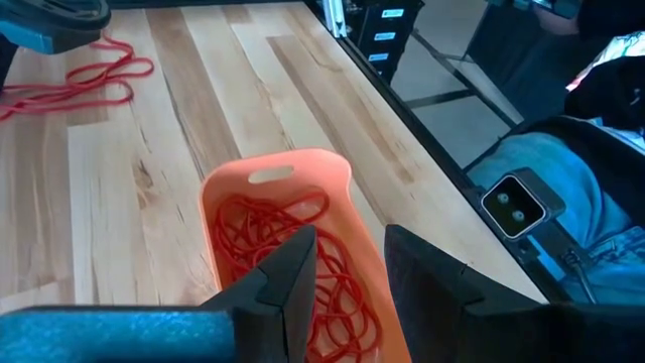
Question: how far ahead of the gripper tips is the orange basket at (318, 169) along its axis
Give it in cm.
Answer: 13.4 cm.

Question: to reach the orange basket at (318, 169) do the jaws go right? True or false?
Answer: False.

